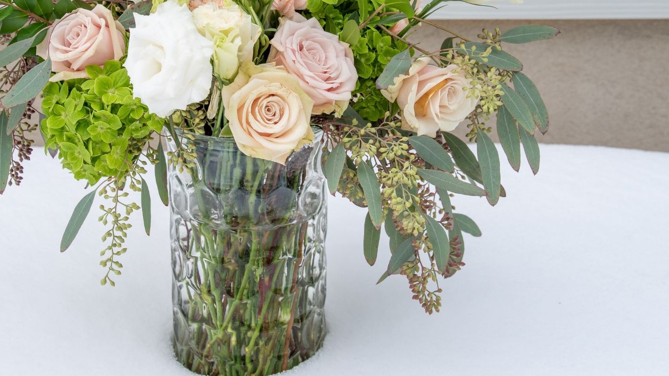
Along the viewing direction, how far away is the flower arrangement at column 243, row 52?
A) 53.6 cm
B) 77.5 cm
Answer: B)
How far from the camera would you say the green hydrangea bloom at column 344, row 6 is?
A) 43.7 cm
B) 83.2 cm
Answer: B)
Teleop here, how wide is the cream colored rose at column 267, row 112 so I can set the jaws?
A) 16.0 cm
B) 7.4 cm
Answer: B)
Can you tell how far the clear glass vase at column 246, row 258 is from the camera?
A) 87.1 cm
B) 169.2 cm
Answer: A)
